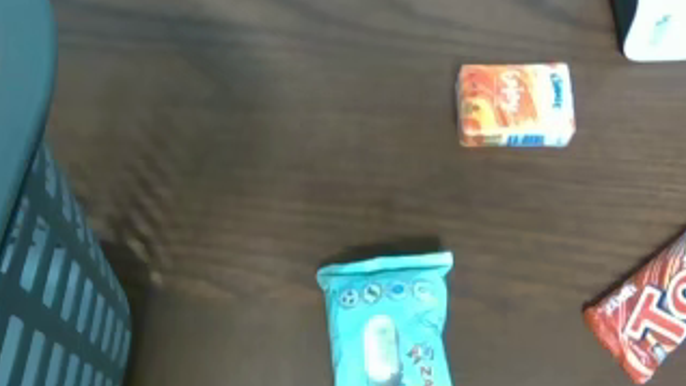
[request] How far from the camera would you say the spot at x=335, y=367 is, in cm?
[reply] 41.5 cm
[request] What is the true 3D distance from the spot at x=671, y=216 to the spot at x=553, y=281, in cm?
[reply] 9.5 cm
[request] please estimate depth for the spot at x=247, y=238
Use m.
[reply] 0.474 m
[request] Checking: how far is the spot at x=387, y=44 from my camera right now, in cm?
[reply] 53.8 cm
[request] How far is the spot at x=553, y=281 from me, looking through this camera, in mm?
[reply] 459 mm
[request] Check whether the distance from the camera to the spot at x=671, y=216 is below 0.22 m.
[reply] no
